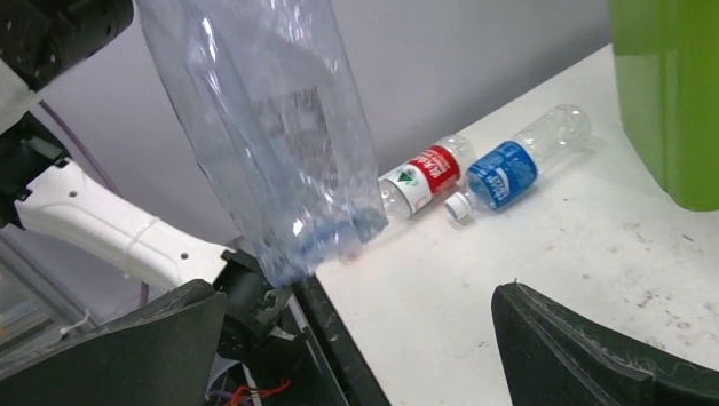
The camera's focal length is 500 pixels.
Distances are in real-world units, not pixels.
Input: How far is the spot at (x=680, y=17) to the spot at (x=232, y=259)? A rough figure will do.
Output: about 45 cm
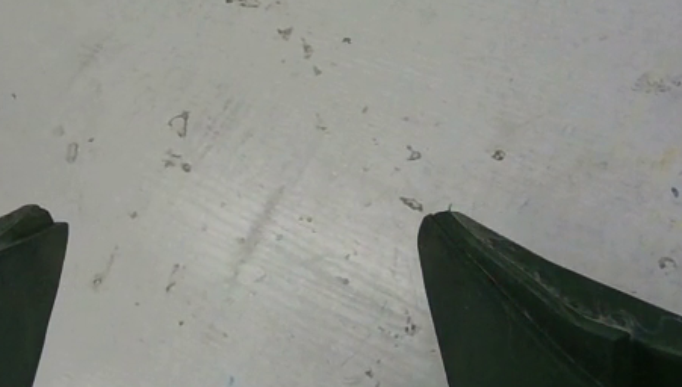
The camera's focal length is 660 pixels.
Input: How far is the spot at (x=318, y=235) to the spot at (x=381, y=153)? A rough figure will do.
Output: about 5 cm
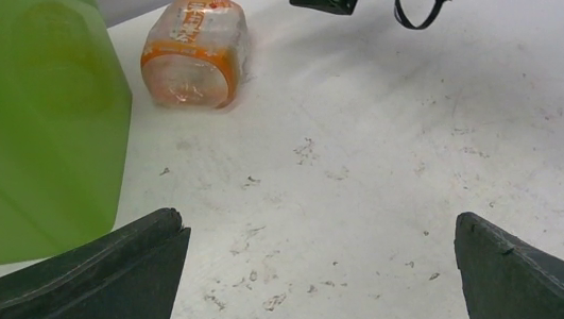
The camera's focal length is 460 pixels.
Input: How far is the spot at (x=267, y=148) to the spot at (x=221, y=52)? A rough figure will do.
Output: about 12 cm
